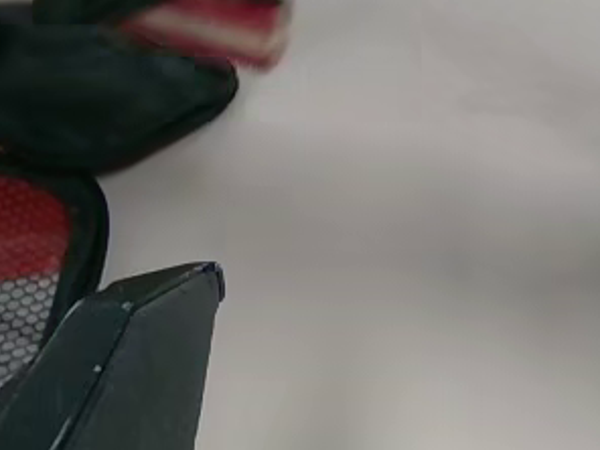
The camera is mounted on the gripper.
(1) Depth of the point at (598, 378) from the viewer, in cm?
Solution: 23.6 cm.
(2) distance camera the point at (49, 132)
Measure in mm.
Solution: 296 mm.
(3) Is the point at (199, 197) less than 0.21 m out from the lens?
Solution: Nope.
